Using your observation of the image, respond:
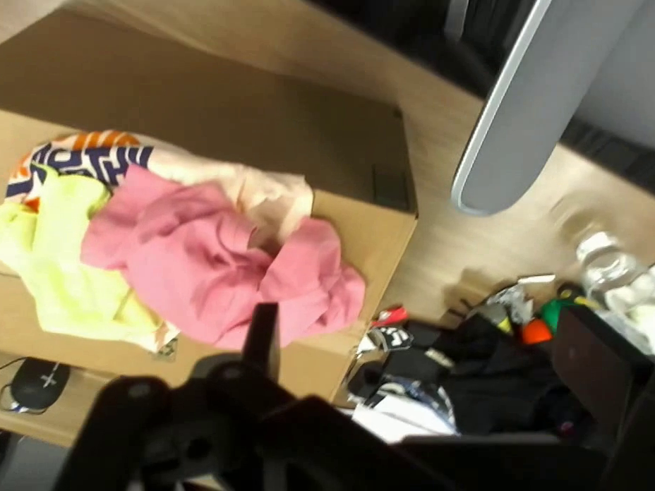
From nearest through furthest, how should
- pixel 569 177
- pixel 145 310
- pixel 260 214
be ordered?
pixel 260 214 → pixel 145 310 → pixel 569 177

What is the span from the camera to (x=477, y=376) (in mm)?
922

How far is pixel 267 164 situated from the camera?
0.50 m

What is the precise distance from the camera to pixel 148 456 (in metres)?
0.09

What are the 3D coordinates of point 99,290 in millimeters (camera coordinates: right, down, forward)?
(-216, 42, 487)

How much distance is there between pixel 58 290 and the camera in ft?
1.66

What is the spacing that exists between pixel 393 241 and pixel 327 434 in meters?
0.45

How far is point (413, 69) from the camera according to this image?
2.251 feet

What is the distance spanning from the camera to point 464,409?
97.0cm

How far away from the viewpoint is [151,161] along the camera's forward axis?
44.5cm

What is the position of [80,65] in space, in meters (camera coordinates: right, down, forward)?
(-0.266, -0.194, 0.557)

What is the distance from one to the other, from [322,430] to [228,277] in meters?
0.36

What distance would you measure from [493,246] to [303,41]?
44.6 cm

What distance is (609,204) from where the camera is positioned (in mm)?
800

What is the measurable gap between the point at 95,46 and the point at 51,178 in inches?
8.78

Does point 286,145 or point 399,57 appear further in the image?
point 399,57

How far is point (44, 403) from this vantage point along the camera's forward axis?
103.9 cm

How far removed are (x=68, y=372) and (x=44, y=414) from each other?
0.715ft

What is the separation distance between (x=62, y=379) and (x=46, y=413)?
220 mm

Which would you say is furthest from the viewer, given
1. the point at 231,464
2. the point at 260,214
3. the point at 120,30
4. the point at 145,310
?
the point at 120,30

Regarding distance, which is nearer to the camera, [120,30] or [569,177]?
[120,30]

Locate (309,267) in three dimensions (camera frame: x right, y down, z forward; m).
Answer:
(-0.016, 0.020, 0.468)
